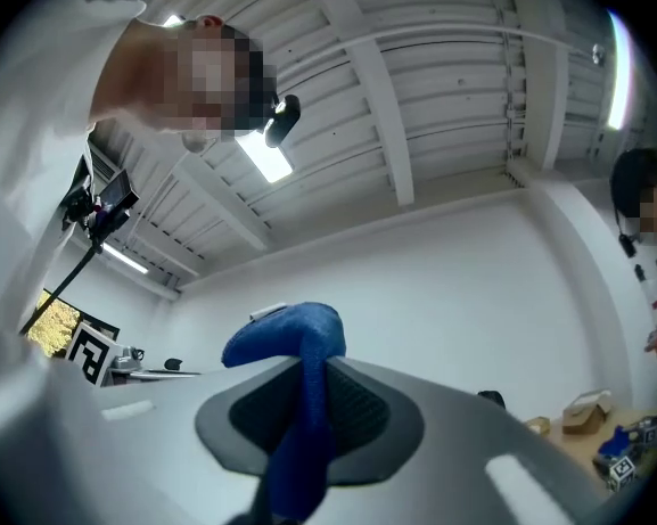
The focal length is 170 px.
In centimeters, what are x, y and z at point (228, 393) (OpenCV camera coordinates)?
(-3.8, 5.0, 5.0)

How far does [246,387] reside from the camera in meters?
0.056

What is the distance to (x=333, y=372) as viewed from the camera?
0.293 ft

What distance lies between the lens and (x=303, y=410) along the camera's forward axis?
8.7 centimetres

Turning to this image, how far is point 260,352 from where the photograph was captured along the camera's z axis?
0.112 meters

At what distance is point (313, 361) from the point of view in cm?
9.8

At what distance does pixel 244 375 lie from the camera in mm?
65

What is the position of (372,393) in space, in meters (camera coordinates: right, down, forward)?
(0.019, 0.053, 0.059)

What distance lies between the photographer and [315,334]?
4.12 inches

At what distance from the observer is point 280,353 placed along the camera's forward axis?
0.357 feet

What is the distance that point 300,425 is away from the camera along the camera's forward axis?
0.278 feet
